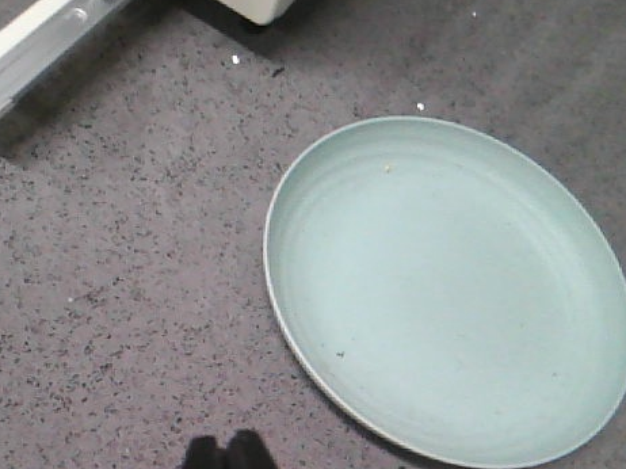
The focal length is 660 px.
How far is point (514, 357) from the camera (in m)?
0.357
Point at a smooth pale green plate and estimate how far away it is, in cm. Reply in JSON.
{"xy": [450, 297], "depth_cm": 36.4}
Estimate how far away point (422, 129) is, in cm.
38.8
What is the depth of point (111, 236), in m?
0.338
